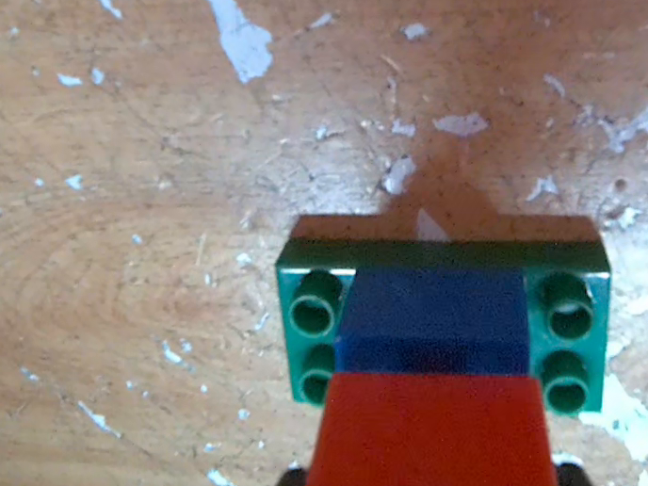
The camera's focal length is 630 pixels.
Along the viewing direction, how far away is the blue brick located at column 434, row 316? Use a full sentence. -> The blue brick located at column 434, row 316 is at a depth of 10 centimetres.
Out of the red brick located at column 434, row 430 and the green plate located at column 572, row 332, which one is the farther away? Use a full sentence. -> Comparing how far the red brick located at column 434, row 430 and the green plate located at column 572, row 332 are from the camera, the farther is the green plate.
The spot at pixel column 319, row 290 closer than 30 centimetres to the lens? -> yes
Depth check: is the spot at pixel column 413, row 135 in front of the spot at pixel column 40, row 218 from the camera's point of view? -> yes
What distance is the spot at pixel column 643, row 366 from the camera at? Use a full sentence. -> The spot at pixel column 643, row 366 lies at roughly 13 centimetres from the camera.
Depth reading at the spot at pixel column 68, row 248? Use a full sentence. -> The spot at pixel column 68, row 248 is at a depth of 15 centimetres.
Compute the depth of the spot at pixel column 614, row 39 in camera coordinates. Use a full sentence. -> In camera coordinates, the spot at pixel column 614, row 39 has a depth of 10 centimetres.
